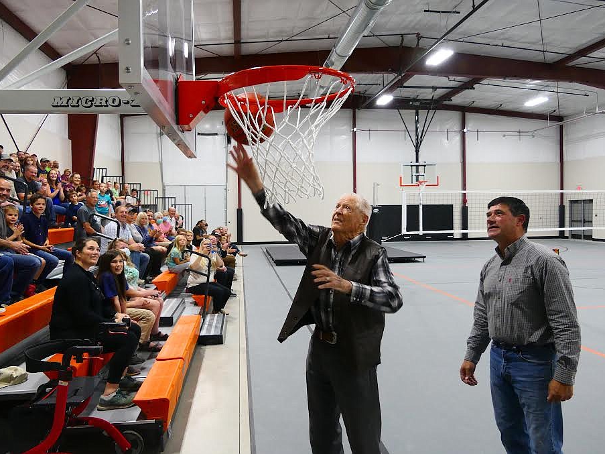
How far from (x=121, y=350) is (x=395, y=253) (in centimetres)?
1116

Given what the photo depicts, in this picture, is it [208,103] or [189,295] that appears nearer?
[208,103]

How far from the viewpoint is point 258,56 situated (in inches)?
504

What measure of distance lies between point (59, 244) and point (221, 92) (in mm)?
6554

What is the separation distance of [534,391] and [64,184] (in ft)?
31.9

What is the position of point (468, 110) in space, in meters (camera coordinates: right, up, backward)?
(8.08, 5.64, -20.51)

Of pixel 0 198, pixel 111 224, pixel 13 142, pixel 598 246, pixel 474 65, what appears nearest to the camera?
pixel 0 198

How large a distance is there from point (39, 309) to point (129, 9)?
3522 millimetres

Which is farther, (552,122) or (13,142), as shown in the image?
(552,122)

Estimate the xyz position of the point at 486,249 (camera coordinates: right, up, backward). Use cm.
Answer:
(710, -88, -1628)

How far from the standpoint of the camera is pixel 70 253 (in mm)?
6066

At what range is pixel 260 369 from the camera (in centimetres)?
450

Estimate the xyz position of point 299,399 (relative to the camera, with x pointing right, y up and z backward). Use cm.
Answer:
(-3, -156, -379)

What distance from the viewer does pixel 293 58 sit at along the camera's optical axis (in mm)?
13005

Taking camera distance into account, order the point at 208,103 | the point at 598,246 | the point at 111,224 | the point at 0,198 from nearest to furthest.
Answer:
the point at 208,103 → the point at 0,198 → the point at 111,224 → the point at 598,246

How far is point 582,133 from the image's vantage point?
20032 millimetres

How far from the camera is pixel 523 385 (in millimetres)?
2176

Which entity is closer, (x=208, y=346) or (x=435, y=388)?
(x=435, y=388)

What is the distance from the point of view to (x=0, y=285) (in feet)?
14.8

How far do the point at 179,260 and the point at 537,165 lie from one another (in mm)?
19517

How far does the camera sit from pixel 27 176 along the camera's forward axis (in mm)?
7239

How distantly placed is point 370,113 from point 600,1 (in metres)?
10.7

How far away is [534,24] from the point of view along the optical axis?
11.4 meters
